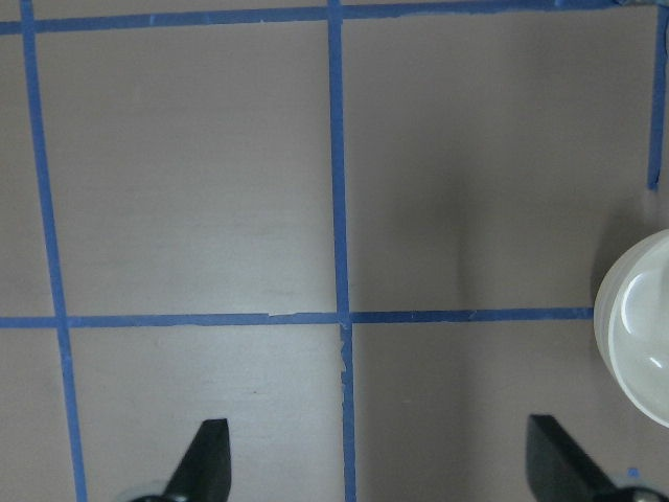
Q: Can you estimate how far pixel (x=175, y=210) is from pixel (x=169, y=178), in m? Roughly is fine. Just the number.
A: 0.03
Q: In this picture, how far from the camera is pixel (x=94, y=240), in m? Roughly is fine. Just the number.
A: 0.40
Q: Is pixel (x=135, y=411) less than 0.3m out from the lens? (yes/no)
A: no
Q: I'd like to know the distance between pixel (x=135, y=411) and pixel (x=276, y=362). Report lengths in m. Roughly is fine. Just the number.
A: 0.13
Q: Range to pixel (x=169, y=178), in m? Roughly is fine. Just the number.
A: 0.39
